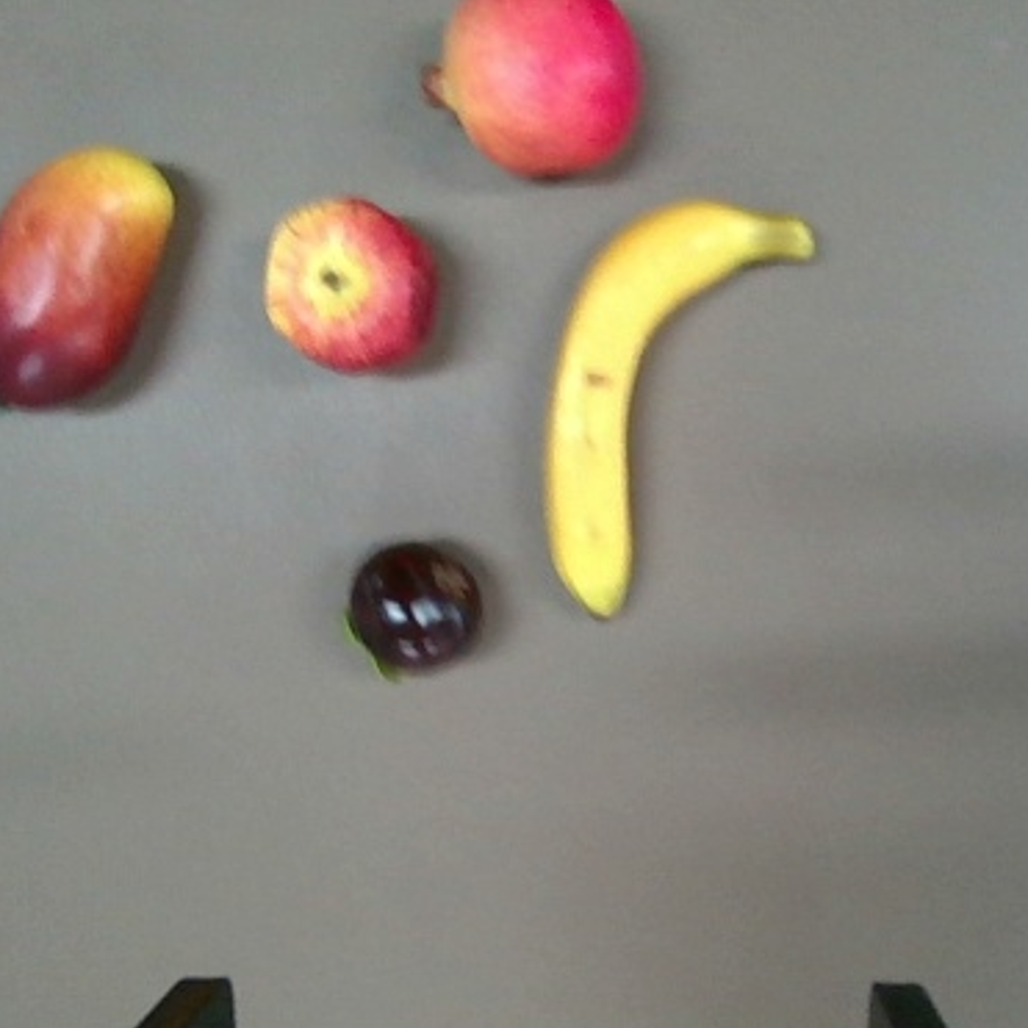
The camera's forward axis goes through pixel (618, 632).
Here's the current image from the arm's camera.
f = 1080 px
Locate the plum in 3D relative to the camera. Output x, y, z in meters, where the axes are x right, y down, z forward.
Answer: -0.090, -0.011, 0.466
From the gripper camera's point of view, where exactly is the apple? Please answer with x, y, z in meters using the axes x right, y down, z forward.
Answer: -0.106, -0.138, 0.428
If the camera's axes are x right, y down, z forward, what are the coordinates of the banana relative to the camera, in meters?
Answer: 0.003, -0.106, 0.460
